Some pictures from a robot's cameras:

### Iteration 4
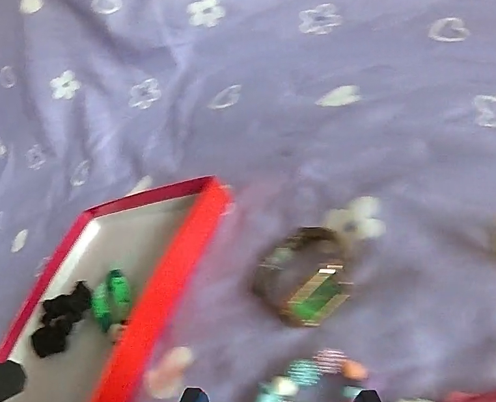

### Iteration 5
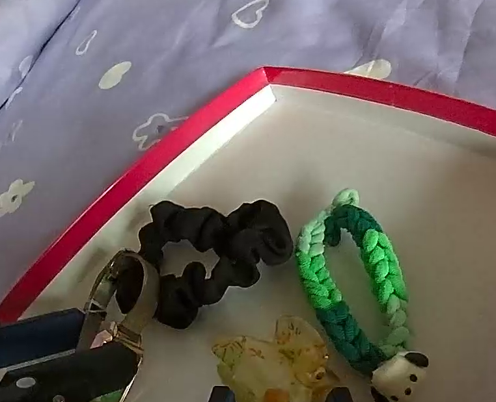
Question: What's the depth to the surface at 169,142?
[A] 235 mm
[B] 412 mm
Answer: [A] 235 mm

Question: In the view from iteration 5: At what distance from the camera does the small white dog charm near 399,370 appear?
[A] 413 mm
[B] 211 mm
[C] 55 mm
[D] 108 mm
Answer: [D] 108 mm

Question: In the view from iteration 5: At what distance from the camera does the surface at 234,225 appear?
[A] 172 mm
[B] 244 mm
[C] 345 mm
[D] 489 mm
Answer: [A] 172 mm

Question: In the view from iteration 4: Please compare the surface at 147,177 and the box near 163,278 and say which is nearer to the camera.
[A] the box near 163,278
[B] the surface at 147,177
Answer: [A] the box near 163,278

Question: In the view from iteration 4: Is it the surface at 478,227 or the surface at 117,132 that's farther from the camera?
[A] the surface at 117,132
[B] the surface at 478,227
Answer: [A] the surface at 117,132

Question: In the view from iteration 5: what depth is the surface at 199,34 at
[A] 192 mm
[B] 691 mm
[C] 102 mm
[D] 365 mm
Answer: [D] 365 mm

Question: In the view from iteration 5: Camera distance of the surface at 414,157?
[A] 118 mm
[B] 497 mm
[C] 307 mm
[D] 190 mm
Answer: [D] 190 mm

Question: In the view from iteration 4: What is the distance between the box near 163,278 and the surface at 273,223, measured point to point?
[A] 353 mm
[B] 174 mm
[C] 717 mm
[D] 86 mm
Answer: [D] 86 mm

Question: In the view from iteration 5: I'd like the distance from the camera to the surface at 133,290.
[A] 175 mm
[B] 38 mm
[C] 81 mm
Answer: [A] 175 mm

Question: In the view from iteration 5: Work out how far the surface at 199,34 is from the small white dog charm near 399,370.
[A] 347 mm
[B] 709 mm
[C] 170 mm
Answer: [A] 347 mm

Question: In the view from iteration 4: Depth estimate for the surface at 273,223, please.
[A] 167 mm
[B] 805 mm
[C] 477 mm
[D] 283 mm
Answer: [D] 283 mm

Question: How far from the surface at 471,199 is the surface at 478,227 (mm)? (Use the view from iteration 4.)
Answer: 21 mm

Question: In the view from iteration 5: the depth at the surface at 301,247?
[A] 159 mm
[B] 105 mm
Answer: [A] 159 mm

